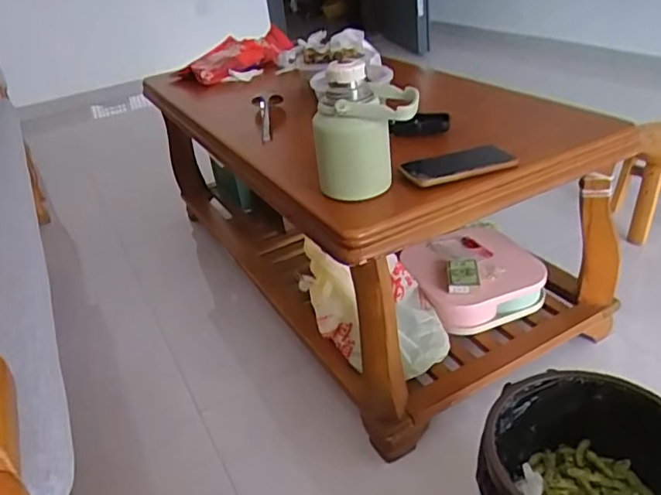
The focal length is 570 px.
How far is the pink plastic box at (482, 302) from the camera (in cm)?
113.8
